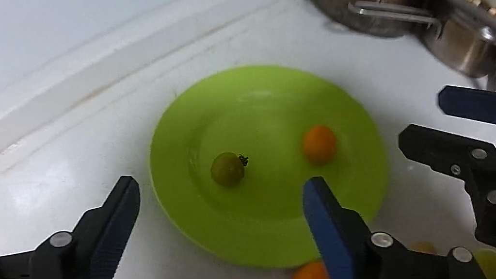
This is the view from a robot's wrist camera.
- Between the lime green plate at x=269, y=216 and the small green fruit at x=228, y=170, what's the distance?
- About 0.051 m, straight-line.
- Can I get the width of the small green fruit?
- Roughly 0.029 m.
